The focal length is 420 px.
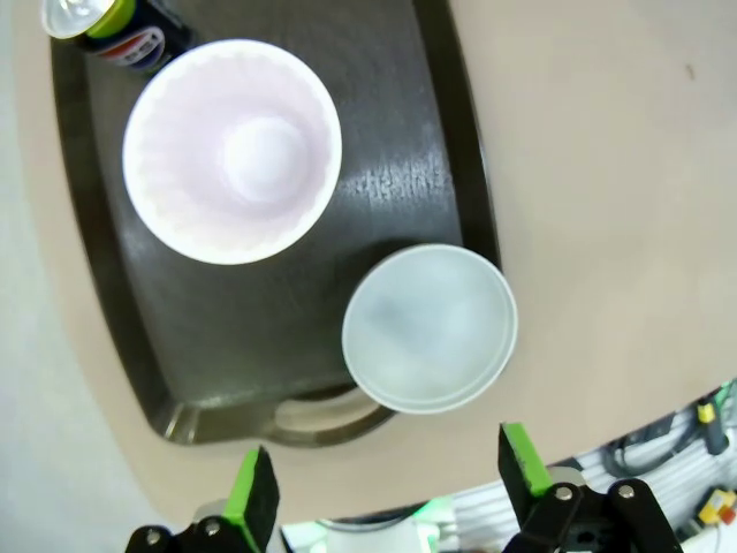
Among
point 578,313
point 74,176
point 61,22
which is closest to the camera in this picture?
point 61,22

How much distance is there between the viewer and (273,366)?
0.318 metres

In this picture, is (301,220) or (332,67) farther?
(332,67)

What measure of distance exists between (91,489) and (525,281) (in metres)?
0.459

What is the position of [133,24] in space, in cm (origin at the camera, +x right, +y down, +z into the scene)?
(-11.5, -13.3, 16.1)

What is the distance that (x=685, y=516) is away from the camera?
74.0 centimetres

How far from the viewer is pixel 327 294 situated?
1.011 feet

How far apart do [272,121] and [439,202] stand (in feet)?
0.435

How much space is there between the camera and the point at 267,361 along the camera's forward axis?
0.315m

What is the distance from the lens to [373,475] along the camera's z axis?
356 mm

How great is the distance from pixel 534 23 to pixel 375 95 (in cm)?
15.8

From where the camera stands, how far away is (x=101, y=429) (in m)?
0.310

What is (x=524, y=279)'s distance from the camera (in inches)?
13.06

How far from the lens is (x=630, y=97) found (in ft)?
1.022

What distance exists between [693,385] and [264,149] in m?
0.586

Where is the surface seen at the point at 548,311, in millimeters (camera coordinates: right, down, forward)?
(167, 23, 344)

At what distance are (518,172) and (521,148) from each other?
0.065 feet

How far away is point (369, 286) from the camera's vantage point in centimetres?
29.7

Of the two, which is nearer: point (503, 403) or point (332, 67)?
point (332, 67)

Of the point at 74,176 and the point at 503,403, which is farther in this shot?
the point at 503,403

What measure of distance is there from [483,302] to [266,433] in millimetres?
197

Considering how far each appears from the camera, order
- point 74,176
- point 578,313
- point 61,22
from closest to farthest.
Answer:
point 61,22 → point 74,176 → point 578,313

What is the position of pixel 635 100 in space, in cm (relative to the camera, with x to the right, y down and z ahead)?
(26.6, -17.8, 31.3)
